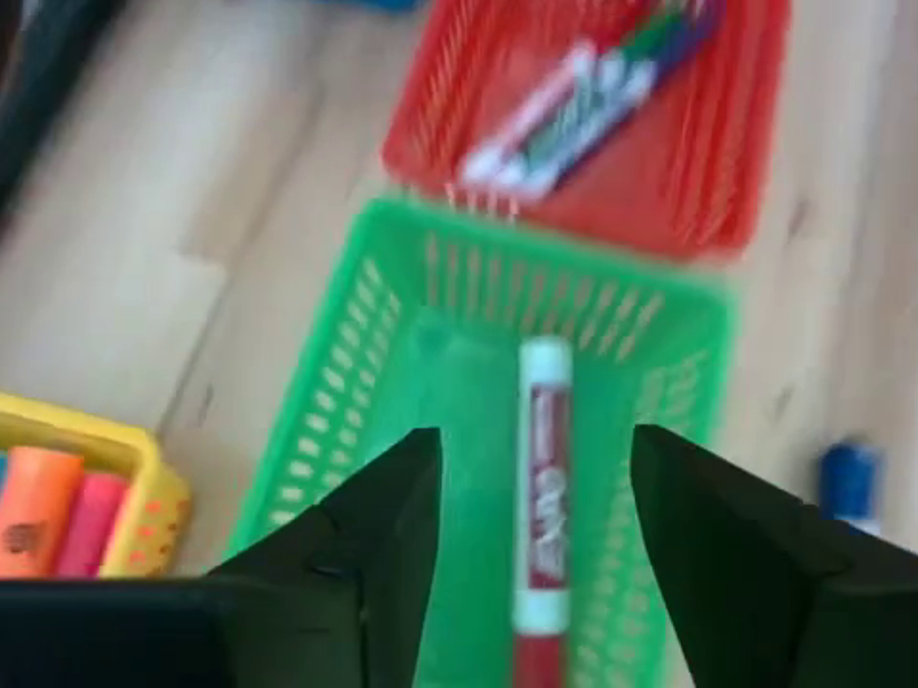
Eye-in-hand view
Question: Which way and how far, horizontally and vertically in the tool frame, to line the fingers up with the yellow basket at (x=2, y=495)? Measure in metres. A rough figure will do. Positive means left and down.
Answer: [+0.15, +0.05]

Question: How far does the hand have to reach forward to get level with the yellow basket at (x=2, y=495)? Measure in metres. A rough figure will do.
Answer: 0.06

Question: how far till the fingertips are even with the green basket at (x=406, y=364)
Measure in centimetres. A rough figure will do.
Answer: 11

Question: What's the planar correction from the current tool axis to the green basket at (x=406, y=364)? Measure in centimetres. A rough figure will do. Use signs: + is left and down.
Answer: [+4, +3]

